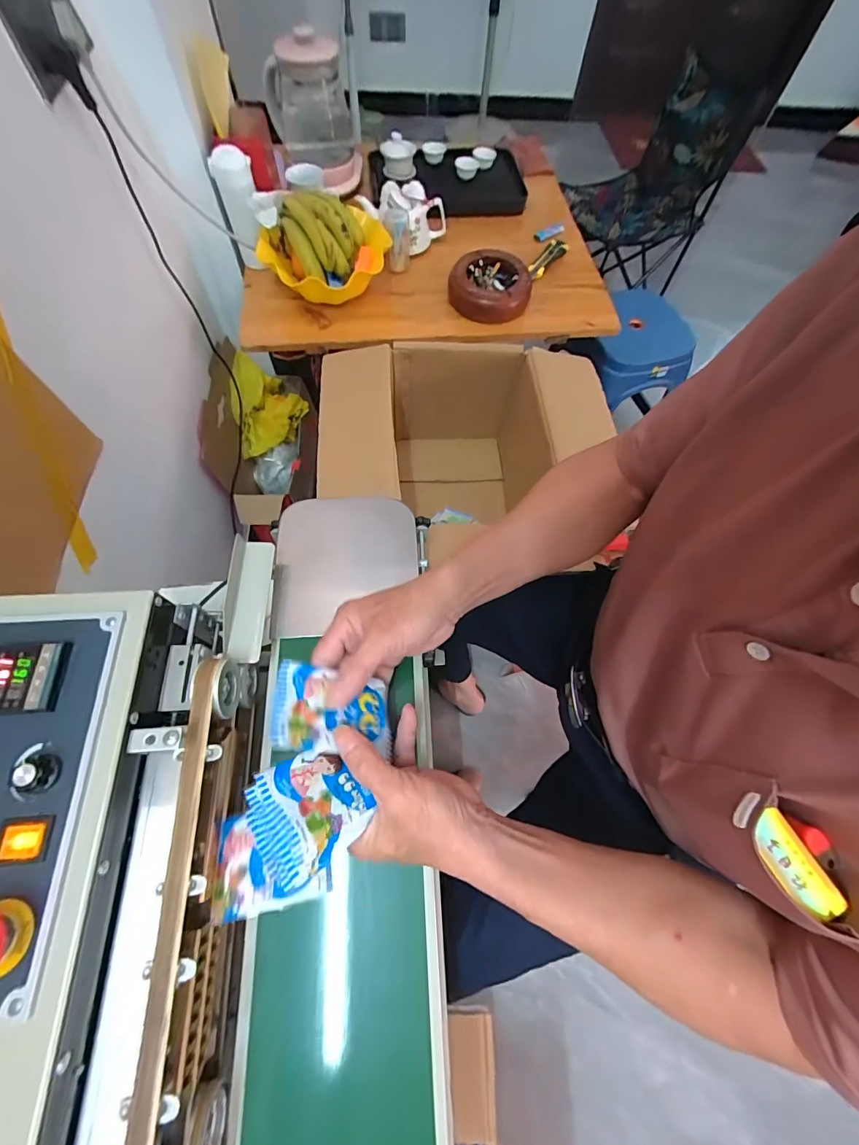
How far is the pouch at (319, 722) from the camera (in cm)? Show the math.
Endpoints: (271, 708), (387, 708)
True size ≈ 9.2 cm
Size in the image = 387 − 271 = 116 px
Focal length ≈ 420 px
Depth = focal length × true size ÷ size in the image = 420 × 9.2 ÷ 116 = 33.3 cm
